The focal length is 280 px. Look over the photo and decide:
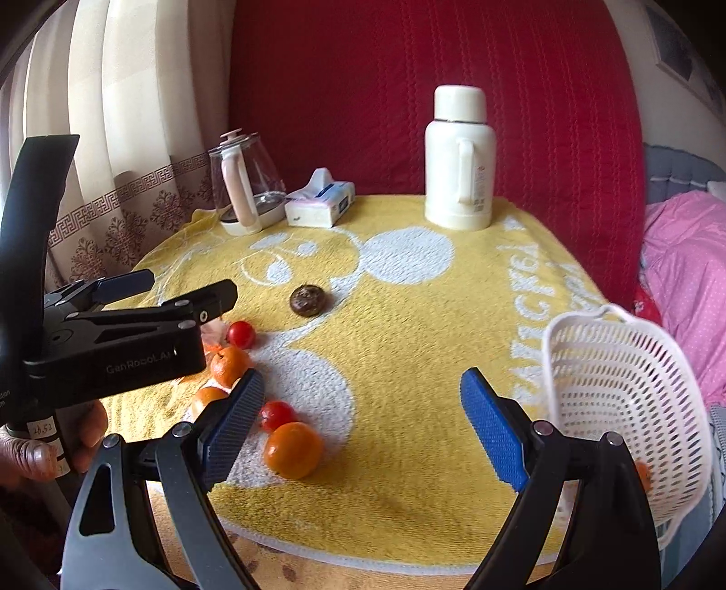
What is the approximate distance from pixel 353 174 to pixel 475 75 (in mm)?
601

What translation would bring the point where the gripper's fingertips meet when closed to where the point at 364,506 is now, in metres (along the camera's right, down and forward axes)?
(0.002, 0.097, 0.013)

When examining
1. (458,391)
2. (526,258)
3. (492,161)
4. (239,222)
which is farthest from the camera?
(239,222)

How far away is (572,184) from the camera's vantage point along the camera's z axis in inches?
28.31

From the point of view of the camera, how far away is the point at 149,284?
0.185 metres

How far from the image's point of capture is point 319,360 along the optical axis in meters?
0.254

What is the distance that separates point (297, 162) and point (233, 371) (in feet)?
3.174

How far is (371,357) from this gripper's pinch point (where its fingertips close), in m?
0.124

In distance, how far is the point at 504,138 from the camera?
750 mm

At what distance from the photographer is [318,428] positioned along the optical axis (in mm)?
198

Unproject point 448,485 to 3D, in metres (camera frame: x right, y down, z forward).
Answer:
(0.059, 0.126, 0.150)

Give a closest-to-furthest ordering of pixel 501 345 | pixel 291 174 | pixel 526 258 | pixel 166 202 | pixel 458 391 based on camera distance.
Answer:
pixel 458 391 < pixel 501 345 < pixel 526 258 < pixel 166 202 < pixel 291 174

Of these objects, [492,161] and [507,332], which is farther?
[492,161]

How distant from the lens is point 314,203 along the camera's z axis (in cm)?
46.9

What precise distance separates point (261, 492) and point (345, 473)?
0.204ft

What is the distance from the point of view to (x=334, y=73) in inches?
30.88

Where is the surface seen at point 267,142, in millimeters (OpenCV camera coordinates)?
(-377, -632, 965)

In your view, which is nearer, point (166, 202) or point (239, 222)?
point (239, 222)

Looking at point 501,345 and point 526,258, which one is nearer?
point 501,345

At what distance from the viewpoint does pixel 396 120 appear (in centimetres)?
82.3

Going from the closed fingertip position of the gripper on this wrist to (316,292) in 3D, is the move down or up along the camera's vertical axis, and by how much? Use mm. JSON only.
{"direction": "up", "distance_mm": 42}

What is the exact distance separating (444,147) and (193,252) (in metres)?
0.474

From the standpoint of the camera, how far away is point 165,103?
563 mm

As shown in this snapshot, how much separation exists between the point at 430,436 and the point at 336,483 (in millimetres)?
76

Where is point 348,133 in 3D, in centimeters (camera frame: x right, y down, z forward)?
(-4.1, -59.2, 87.9)

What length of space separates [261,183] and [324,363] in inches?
16.20

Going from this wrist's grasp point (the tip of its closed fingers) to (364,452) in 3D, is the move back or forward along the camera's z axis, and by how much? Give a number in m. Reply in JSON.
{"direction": "forward", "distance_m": 0.050}
